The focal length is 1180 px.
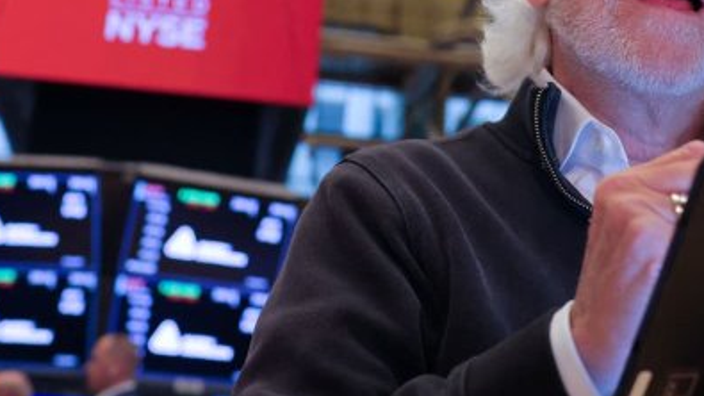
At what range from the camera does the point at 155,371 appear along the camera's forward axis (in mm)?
5583

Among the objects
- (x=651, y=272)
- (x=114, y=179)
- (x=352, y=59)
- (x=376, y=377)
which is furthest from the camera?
(x=352, y=59)

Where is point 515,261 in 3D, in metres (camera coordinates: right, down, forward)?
(0.16, 0.06, 1.18)

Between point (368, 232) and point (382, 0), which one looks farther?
point (382, 0)

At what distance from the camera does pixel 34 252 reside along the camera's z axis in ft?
18.2

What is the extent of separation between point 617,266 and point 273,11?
4.97 m

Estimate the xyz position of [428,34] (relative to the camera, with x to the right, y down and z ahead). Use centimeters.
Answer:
(86, -184, 1322)

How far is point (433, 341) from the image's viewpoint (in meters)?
1.12

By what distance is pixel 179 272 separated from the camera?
18.2ft

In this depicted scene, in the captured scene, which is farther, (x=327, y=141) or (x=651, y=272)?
(x=327, y=141)

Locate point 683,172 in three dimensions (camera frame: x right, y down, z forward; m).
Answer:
(0.24, -0.02, 0.84)

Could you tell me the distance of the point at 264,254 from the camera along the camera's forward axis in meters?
5.61

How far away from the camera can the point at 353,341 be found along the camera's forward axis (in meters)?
1.02

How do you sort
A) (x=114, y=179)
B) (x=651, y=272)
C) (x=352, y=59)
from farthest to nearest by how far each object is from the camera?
(x=352, y=59) → (x=114, y=179) → (x=651, y=272)

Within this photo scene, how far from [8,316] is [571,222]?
15.8 ft

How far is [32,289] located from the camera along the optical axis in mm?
5604

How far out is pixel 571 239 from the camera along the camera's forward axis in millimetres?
1237

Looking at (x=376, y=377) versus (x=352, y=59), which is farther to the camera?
(x=352, y=59)

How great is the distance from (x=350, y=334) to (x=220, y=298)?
463cm

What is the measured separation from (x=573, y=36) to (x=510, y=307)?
0.39 meters

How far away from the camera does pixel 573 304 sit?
85 cm

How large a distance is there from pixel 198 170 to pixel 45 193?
0.90 m

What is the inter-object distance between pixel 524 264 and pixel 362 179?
187 mm
